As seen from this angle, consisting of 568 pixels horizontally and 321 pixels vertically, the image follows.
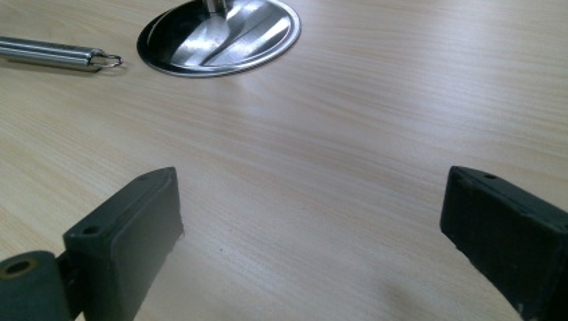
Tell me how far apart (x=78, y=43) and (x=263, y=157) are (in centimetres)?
23.1

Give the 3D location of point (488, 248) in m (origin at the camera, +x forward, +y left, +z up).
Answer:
(0.078, -0.055, -0.024)

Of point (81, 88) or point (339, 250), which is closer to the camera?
point (339, 250)

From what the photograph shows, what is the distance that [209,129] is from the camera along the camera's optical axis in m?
0.186

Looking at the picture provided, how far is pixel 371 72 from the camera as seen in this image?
0.213 meters

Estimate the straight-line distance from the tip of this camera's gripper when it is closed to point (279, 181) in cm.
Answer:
4.7

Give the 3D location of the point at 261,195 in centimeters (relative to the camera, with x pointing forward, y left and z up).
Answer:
(15.2, 1.1, -1.9)

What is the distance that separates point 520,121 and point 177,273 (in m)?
0.209

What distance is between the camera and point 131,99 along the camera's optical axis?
21.0 centimetres

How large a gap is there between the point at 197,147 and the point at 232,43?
11.1 centimetres

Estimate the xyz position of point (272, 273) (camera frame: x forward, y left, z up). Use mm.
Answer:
(127, 5, -50)

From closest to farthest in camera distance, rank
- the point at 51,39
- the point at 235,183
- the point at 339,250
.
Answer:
the point at 339,250 < the point at 235,183 < the point at 51,39

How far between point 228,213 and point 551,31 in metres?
0.289

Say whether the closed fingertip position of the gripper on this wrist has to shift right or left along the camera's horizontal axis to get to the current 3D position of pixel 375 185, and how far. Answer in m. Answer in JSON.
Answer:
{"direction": "right", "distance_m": 0.039}

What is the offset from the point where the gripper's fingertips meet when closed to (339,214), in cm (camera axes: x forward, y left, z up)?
(3.1, -1.9, -2.0)

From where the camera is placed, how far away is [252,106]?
0.197 m

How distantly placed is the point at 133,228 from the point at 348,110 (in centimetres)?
15.3

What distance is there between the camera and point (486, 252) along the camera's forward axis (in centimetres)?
7.8

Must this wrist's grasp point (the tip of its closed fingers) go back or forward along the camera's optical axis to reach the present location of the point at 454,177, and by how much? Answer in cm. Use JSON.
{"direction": "back", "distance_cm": 2.4}

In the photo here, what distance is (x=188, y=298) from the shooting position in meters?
0.122

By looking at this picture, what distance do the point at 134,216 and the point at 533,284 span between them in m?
0.092

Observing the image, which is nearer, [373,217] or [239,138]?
[373,217]

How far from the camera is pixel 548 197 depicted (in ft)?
0.466

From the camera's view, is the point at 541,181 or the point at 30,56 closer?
the point at 541,181

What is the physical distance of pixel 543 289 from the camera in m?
0.063

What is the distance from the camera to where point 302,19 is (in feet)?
0.894

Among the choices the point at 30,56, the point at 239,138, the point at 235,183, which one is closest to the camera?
the point at 235,183
